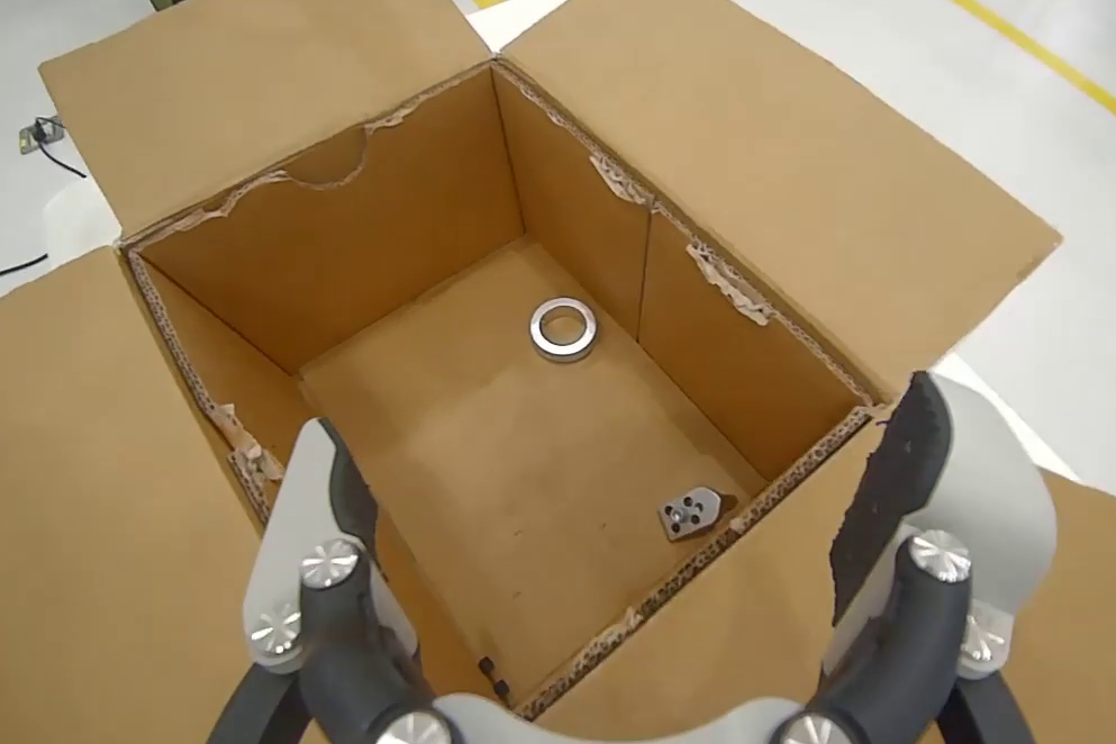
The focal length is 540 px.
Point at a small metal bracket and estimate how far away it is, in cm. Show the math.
Pixel: (693, 513)
Endpoints: (662, 522), (721, 501)
Size in the image = √((721 − 662)² + (522 − 501)²) = 63 px
True size ≈ 4.1 cm
Depth = focal length × true size / size in the image = 540 × 4.1 / 63 = 35.1 cm
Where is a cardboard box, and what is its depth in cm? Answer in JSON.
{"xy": [348, 203], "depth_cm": 32.7}
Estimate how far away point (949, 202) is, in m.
0.246
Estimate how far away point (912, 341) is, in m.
0.231
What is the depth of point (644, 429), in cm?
38.8
